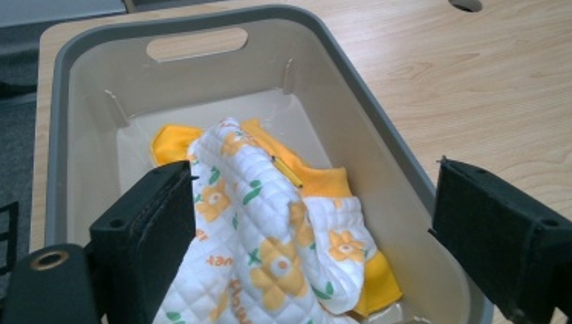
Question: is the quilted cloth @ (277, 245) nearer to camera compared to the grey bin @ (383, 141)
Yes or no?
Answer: yes

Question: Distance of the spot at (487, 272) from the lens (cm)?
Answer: 7.8

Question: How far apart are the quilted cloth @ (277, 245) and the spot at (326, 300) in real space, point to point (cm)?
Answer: 5.3

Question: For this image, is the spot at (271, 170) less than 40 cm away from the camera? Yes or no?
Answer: yes

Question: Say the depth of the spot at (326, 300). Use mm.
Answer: 178

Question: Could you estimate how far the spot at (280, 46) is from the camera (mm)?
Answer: 297

